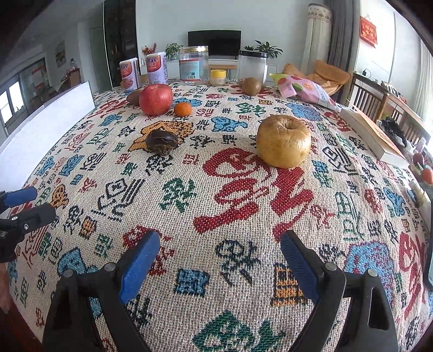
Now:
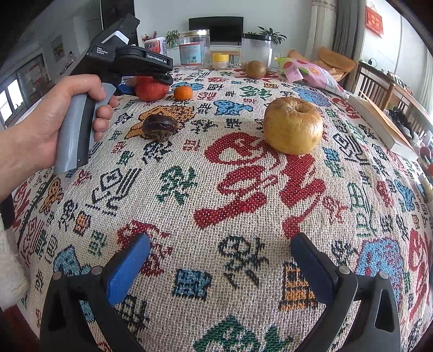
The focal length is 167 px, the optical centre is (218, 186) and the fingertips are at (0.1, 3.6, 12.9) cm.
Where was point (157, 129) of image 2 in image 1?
[160, 144]
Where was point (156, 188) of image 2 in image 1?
[159, 197]
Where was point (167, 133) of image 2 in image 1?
[169, 147]
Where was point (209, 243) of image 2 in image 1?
[207, 246]
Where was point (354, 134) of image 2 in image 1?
[344, 146]
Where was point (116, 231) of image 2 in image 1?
[122, 235]
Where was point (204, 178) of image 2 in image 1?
[203, 189]
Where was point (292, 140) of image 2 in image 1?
[282, 154]
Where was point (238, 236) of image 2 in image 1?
[233, 240]
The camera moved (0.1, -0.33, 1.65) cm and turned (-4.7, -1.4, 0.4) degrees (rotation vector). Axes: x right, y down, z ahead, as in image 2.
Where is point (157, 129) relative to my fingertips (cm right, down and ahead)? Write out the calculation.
In image 1: (160, 144)
Lens distortion: small
Corrected for the turn = (160, 144) rotated by (4.7, 1.4, -0.4) degrees = (163, 130)
Disparity in x = 163 - 157 = 6 px, too small to triangulate
Estimated depth: about 16.3 cm
Right of the camera: about -6.5 cm
Down from the camera: about -6.1 cm
Offset = (right, down, depth) - fingertips = (-6.5, -6.1, 16.3) - (0.1, 3.6, 12.9) = (-6.6, -9.7, 3.4) cm
Would the fingertips close on that exact spot? no
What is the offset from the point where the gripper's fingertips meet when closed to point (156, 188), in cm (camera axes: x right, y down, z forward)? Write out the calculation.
In image 1: (159, 197)
Lens distortion: small
Corrected for the turn = (159, 197) rotated by (4.7, 1.4, -0.4) degrees = (164, 184)
Disparity in x = 164 - 156 = 8 px, too small to triangulate
Estimated depth: about 13.9 cm
Right of the camera: about -5.5 cm
Down from the camera: about 0.2 cm
Offset = (right, down, depth) - fingertips = (-5.5, 0.2, 13.9) - (0.1, 3.6, 12.9) = (-5.6, -3.4, 1.0) cm
Would the fingertips close on that exact spot? no
